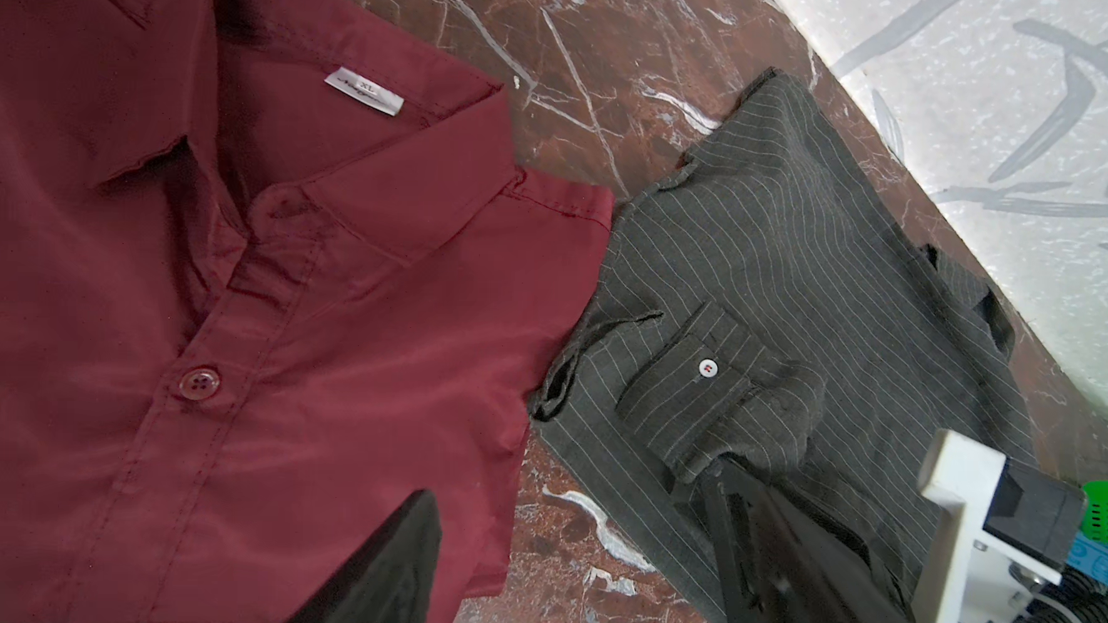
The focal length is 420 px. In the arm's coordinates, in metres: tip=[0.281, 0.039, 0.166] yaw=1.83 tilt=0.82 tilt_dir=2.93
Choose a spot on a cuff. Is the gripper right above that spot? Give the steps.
Cuff: at (680, 401)
Where the gripper would land: (474, 447)
Gap right in the picture: about 0.119 m
Gap up in the picture: about 0.018 m
Picture right, in the arm's axes = (cos(yaw), sin(yaw)) = (cos(1.83), sin(1.83)) = (-0.256, 0.967)
Picture up, in the arm's axes = (-sin(yaw), cos(yaw)) = (-0.967, -0.256)
Move = gap right * picture right + gap up * picture up = 0.119 * (-0.256, 0.967) + 0.018 * (-0.967, -0.256) = (-0.048, 0.110) m
Goal = tip + move = (0.281, 0.039) + (-0.048, 0.110) = (0.233, 0.149) m
Distance to move = sqrt((-0.048)^2 + 0.110^2) = 0.120 m
Lined up (within 0.02 m)? 0.120 >= 0.02, so no
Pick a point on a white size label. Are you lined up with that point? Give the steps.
White size label: at (364, 90)
Where the gripper would land: (474, 447)
Gap right in the picture: about -0.066 m
Gap up in the picture: about 0.163 m
Picture right, in the arm's axes = (cos(yaw), sin(yaw)) = (cos(1.83), sin(1.83)) = (-0.256, 0.967)
Picture up, in the arm's axes = (-sin(yaw), cos(yaw)) = (-0.967, -0.256)
Move = gap right * picture right + gap up * picture up = -0.066 * (-0.256, 0.967) + 0.163 * (-0.967, -0.256) = (-0.141, -0.106) m
Goal = tip + move = (0.281, 0.039) + (-0.141, -0.106) = (0.140, -0.067) m
Distance to move = sqrt((-0.141)^2 + (-0.106)^2) = 0.176 m
Lined up (within 0.02 m)? 0.176 >= 0.02, so no
